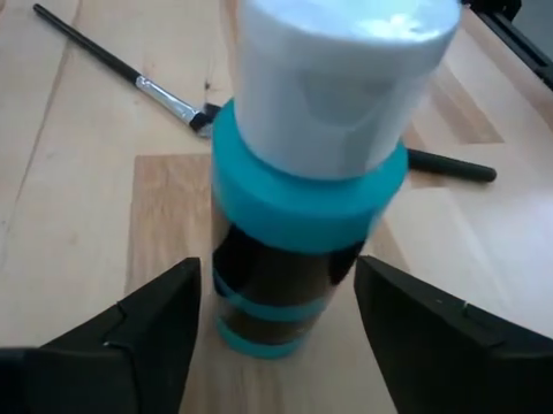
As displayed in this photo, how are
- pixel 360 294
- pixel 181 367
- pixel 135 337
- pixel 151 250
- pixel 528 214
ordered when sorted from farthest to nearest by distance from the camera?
pixel 528 214, pixel 151 250, pixel 360 294, pixel 181 367, pixel 135 337

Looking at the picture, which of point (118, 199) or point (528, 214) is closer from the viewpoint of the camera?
point (118, 199)

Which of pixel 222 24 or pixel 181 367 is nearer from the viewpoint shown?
pixel 181 367

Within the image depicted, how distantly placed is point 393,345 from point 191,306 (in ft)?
0.16

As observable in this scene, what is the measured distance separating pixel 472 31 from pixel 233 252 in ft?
0.90

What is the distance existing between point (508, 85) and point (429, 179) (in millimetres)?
107

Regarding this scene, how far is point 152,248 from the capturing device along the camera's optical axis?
132 millimetres

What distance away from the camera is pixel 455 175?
0.17m

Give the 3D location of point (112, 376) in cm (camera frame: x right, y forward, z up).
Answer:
(-2.2, 4.9, -2.3)

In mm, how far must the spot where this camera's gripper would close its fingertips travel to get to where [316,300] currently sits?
29

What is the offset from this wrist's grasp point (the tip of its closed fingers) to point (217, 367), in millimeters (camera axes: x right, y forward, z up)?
(-20, 0, -28)

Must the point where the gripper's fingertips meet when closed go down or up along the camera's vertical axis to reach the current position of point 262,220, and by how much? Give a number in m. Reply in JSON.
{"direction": "up", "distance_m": 0.018}

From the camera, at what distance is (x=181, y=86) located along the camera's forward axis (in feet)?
0.63

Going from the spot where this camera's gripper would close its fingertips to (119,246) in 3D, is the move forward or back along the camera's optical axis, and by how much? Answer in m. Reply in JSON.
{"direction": "forward", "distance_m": 0.020}

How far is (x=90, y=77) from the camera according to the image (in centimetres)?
18.7

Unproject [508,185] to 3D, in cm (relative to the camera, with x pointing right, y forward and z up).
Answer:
(10.5, 17.6, 1.0)

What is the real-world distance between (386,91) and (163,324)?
0.06 m

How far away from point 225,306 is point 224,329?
17mm

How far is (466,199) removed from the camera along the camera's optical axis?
6.58 inches

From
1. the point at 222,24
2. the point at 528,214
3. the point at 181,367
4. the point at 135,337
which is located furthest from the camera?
the point at 222,24

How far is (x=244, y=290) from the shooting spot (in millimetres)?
79

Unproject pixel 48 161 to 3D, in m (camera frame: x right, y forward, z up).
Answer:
(-0.096, 0.150, 0.019)

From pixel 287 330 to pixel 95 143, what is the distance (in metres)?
0.12

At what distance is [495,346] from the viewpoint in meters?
0.06

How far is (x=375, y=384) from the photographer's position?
0.374 feet

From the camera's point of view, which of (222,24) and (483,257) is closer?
(483,257)

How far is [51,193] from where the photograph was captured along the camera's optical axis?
5.51 inches
